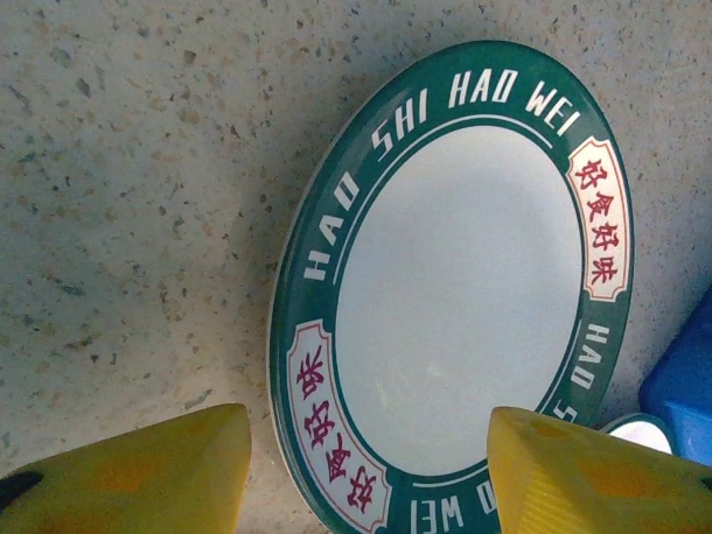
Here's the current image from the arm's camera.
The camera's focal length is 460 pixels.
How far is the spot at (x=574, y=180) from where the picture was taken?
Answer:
19 cm.
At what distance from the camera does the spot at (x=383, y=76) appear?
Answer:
14 cm.
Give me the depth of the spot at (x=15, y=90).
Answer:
9 cm.
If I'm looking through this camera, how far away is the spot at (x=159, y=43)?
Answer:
11 cm.
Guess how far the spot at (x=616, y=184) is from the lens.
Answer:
19 cm.
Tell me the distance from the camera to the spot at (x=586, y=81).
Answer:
20 cm.
